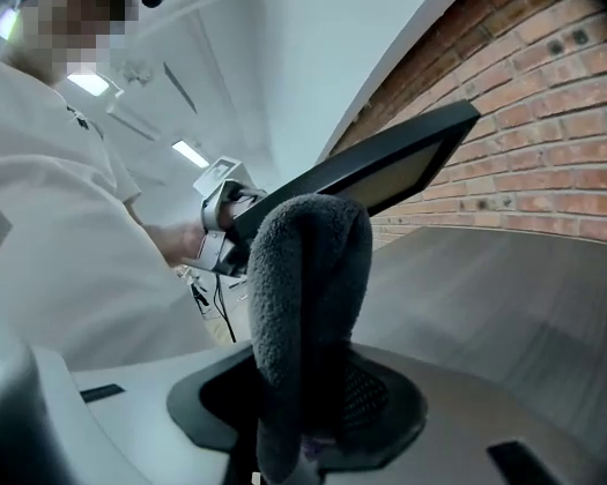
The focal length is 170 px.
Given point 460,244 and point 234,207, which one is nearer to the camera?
point 234,207

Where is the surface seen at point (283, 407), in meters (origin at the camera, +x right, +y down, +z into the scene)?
(-0.010, 0.079, 0.063)

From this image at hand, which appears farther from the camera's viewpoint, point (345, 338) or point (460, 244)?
point (460, 244)

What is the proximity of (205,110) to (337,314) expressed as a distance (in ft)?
11.22

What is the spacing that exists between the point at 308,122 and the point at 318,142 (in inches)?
7.96

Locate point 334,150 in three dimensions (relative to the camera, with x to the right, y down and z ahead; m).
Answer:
(0.263, -0.787, 1.407)

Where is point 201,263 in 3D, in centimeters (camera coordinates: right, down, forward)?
(-12.9, 2.5, 20.2)

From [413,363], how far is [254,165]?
475.9cm

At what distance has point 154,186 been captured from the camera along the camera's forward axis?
3.10 meters

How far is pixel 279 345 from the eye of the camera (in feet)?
0.21

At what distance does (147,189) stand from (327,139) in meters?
4.04

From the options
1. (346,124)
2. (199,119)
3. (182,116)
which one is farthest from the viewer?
(199,119)

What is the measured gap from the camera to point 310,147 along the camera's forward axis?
1551 mm

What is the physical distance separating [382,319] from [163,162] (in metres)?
4.26

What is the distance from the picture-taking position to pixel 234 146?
366.2 centimetres

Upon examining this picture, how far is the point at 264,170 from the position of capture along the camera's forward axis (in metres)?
4.23

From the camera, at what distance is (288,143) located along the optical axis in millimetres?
2162

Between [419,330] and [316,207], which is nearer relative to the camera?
[316,207]

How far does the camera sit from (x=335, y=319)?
7.8cm

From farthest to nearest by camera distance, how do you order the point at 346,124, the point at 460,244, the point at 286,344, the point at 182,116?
the point at 182,116 → the point at 346,124 → the point at 460,244 → the point at 286,344

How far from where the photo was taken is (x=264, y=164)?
13.788 feet

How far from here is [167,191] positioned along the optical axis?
3.44 m

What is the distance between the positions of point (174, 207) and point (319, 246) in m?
5.20
